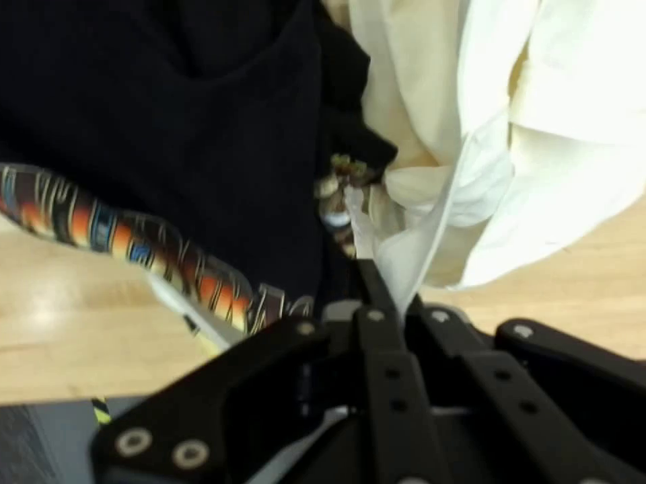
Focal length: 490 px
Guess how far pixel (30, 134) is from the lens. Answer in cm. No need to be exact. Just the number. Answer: 25
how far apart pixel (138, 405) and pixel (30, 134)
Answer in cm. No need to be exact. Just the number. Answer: 21
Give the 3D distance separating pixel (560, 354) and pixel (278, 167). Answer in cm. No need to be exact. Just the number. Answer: 16
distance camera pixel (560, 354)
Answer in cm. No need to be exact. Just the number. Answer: 11
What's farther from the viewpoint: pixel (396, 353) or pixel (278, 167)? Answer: pixel (278, 167)
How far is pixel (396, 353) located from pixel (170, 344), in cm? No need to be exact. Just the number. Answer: 34
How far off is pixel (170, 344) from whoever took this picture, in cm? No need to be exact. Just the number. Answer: 41
